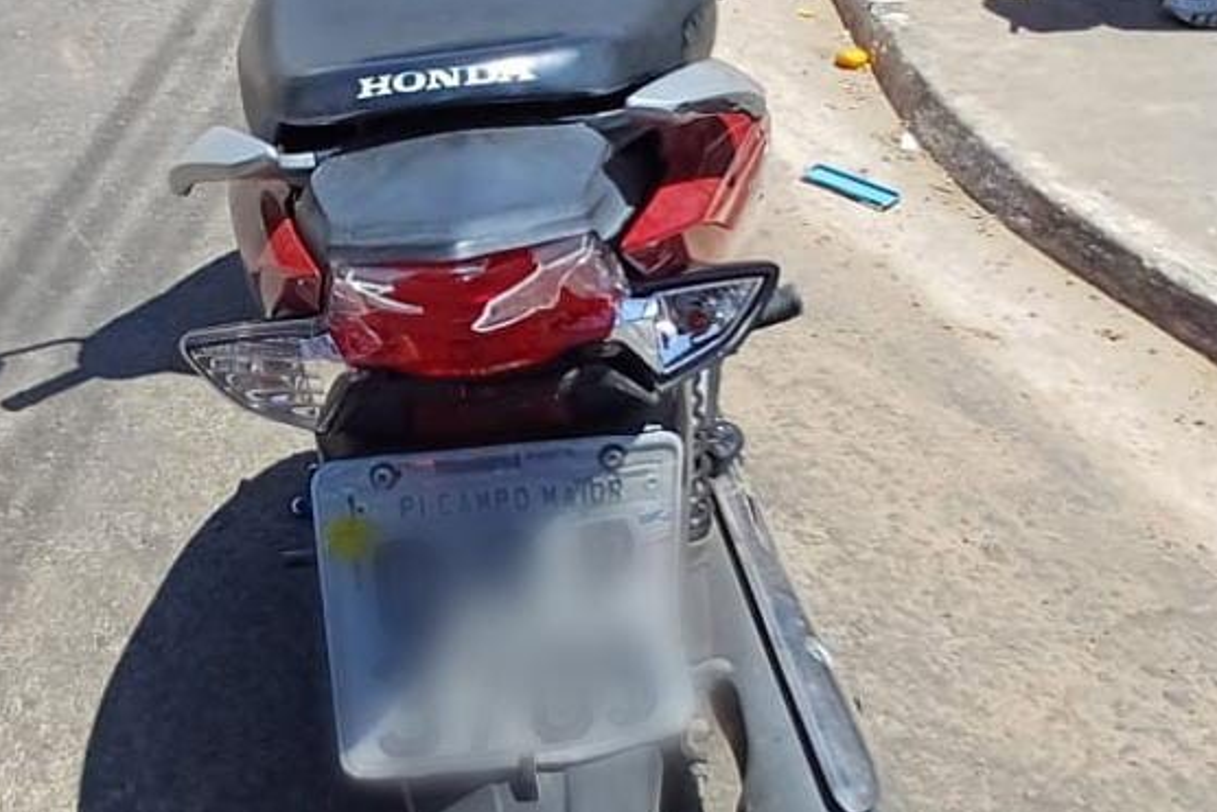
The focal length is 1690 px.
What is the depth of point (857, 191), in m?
3.838
